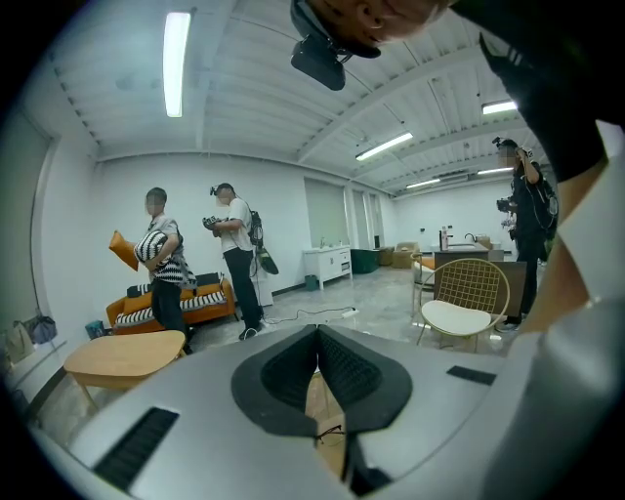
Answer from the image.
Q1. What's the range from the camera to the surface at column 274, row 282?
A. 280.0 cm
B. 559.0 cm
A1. A.

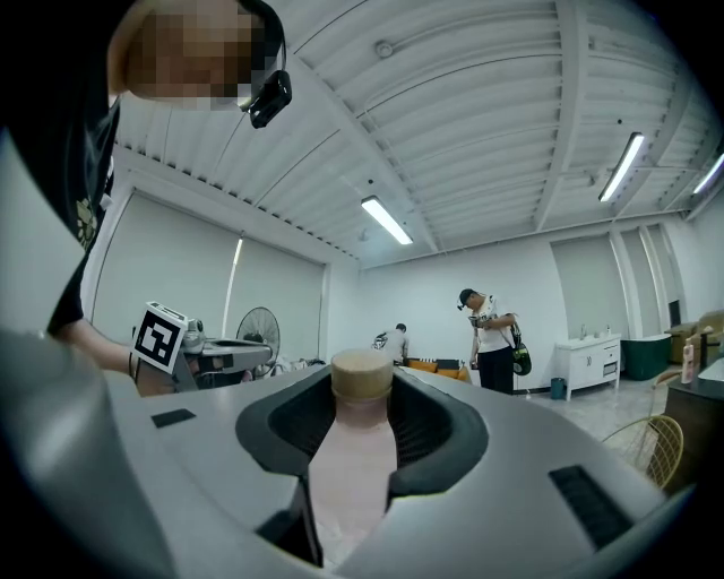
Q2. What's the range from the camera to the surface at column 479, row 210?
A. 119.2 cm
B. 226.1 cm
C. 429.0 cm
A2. B.

